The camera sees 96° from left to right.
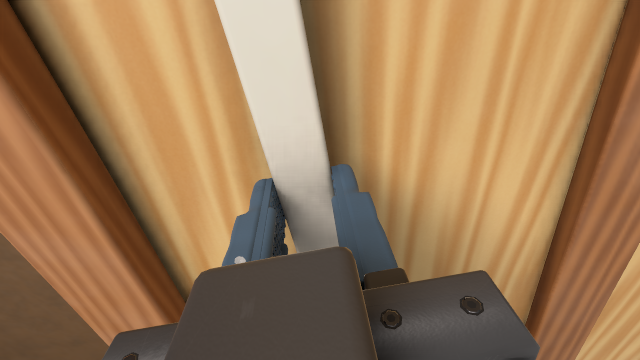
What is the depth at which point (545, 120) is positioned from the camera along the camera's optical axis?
0.613ft

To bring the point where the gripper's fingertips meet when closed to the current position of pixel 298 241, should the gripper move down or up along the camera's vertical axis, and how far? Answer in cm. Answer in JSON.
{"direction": "down", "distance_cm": 2.9}

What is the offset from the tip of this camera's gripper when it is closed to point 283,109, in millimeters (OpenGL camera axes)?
(-9, 38, 34)

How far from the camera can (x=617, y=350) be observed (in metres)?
0.370

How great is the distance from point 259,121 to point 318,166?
3.5cm

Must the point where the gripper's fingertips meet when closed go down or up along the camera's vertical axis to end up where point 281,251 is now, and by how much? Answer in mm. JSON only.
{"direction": "down", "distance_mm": 26}

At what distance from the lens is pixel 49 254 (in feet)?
0.592

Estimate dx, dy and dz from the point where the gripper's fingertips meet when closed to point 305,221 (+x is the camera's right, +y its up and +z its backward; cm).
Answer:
(-0.1, -1.6, -0.3)

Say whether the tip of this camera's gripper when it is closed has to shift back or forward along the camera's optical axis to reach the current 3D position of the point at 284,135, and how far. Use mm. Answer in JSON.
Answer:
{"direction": "back", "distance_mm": 27}

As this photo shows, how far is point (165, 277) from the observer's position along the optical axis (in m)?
0.231

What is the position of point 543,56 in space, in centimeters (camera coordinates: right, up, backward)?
(12.8, 7.1, -16.5)

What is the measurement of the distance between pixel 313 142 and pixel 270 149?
0.067ft

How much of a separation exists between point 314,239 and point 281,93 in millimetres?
88

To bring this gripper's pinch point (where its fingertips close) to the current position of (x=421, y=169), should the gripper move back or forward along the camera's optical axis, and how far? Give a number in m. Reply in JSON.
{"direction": "forward", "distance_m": 0.043}

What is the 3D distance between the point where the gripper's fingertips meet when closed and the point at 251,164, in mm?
53

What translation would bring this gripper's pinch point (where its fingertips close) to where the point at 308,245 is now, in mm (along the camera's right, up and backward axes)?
(0, -32, -14)

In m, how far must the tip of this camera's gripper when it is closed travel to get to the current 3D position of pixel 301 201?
0.007

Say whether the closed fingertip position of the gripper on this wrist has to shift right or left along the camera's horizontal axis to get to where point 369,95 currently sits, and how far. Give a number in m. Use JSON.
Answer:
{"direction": "right", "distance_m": 0.036}

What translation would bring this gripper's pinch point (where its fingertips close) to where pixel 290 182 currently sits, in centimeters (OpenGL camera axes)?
(-0.8, 0.6, 1.3)

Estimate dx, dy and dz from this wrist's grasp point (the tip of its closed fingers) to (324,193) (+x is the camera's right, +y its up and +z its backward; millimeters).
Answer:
(9, 0, 7)
